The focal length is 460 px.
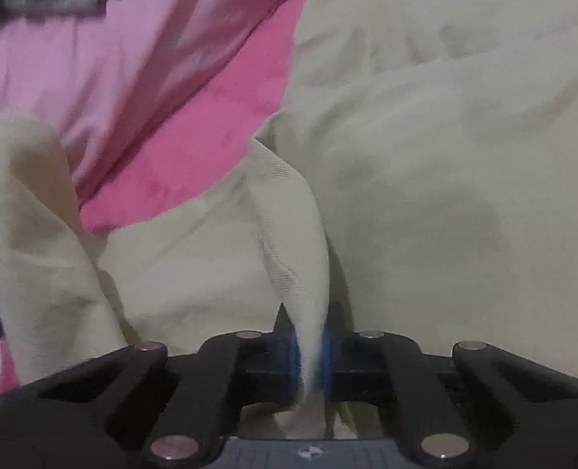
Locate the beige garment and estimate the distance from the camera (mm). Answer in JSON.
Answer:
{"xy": [531, 101], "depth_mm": 175}

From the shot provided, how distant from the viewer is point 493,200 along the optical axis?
0.158 metres

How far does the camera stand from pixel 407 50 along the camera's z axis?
9.83 inches

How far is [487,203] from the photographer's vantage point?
0.518 feet

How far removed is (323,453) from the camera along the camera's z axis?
6.2 cm

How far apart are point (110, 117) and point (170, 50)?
0.220 feet

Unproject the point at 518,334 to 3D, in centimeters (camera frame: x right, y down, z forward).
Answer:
(7.6, 3.5, 13.8)

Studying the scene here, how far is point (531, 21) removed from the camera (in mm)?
243

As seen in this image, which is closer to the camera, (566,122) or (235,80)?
(566,122)

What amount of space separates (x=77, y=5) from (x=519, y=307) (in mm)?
351

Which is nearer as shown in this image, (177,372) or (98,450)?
(98,450)

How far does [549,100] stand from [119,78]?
267 mm

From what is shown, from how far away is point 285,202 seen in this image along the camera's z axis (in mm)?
163

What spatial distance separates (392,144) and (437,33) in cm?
11.3

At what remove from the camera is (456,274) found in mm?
155

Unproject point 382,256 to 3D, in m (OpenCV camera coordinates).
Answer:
(0.035, 0.008, 0.168)

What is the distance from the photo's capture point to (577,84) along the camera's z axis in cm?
17.5

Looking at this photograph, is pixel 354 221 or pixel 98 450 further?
pixel 354 221
